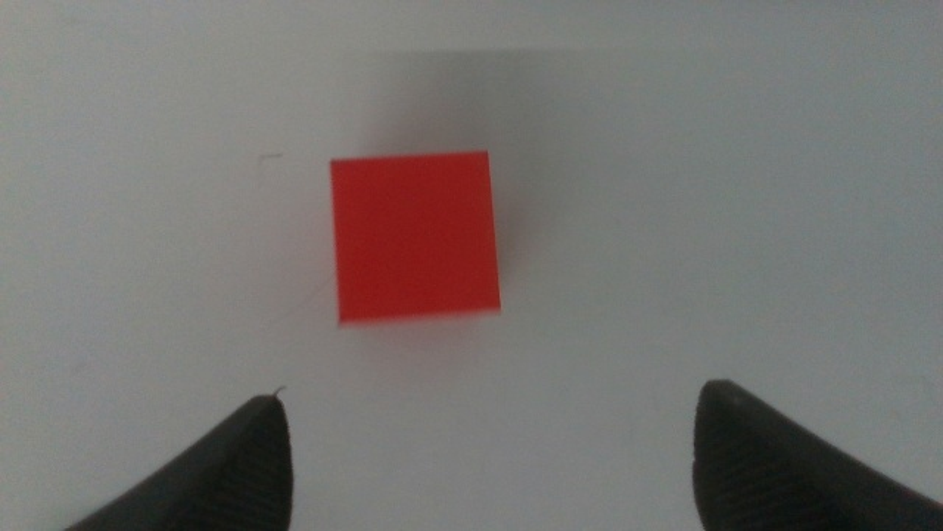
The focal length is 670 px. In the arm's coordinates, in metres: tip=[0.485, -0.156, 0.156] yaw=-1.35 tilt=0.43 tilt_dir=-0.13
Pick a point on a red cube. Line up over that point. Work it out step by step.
Red cube: at (414, 216)
Going straight down, the gripper lands at: (429, 360)
Error right in the image ≈ -0.007 m
Error up in the image ≈ 0.050 m
Image right, in the arm's axes = (cos(yaw), sin(yaw)) = (cos(-1.35), sin(-1.35)) = (0.219, -0.976)
Image up, in the arm's axes = (-sin(yaw), cos(yaw)) = (0.976, 0.219)
Move = error right × image right + error up × image up = -0.007 × (0.219, -0.976) + 0.050 × (0.976, 0.219) = (0.047, 0.018) m
New position = tip + move = (0.485, -0.156) + (0.047, 0.018) = (0.532, -0.138) m
Distance to move = √(0.047² + 0.018²) = 0.050 m
Lined up before moving (within 0.02 m)? 0.050 ≥ 0.02, so no
